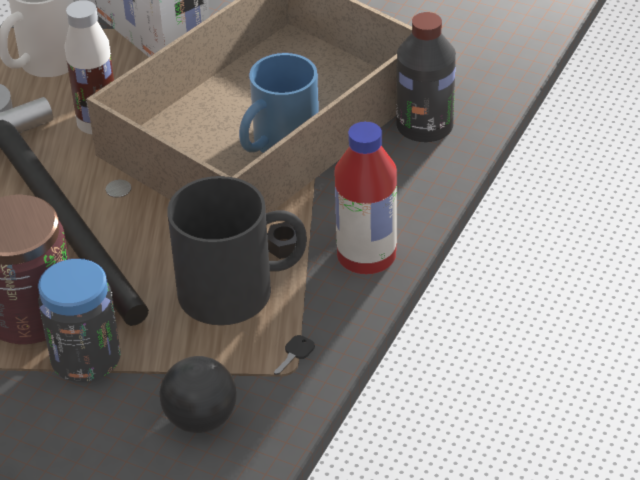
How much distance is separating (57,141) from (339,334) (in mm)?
408

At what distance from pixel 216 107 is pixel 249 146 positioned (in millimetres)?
119

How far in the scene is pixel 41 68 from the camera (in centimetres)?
183.8

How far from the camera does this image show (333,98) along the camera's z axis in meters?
1.800

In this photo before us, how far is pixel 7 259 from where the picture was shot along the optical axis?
147.6cm

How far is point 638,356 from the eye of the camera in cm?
274.3

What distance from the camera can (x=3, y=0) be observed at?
138.78 inches

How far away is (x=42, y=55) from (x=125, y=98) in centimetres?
14.6

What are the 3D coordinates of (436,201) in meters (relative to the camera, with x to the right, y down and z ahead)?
(0.116, -0.038, 1.685)

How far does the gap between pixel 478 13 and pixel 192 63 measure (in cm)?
34.4

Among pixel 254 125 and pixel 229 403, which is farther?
pixel 254 125

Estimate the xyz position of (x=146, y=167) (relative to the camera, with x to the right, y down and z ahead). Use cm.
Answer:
(-17.4, -7.3, 169.0)

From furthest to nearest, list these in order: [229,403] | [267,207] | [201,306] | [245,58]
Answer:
[245,58] > [267,207] > [201,306] > [229,403]

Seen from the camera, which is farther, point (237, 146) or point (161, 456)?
point (237, 146)

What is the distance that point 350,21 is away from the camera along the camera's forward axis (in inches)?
71.86

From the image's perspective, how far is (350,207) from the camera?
61.35 inches

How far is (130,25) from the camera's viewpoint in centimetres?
186.7
